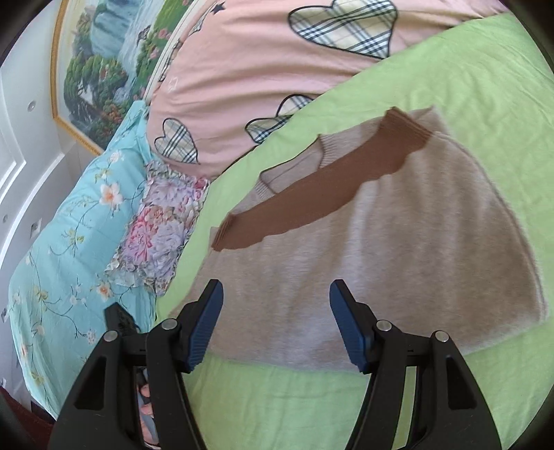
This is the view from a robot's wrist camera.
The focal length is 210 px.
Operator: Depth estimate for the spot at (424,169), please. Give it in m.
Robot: Somewhere near 0.156 meters.
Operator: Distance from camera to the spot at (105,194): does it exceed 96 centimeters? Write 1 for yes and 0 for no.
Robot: 0
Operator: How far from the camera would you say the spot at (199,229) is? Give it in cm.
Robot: 60.7 centimeters.
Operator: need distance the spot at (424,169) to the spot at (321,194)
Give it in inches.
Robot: Roughly 5.3 inches in a straight line.
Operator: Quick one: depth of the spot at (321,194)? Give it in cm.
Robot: Close to 26.2 centimeters.
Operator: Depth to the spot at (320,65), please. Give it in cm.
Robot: Approximately 31.5 centimeters.
